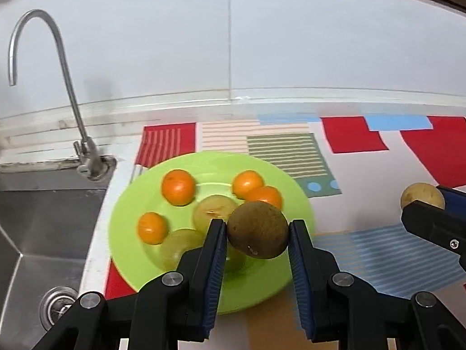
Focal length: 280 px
### Which way should the camera pan to push the round brownish-yellow fruit at (x=419, y=191) further from the centre of the view, right or left?
Left

### The arm nudges the round brownish-yellow fruit at (x=419, y=191) directly toward the brown round fruit at (x=256, y=226). In which image direction does the round brownish-yellow fruit at (x=419, y=191) move, right or left?
Left

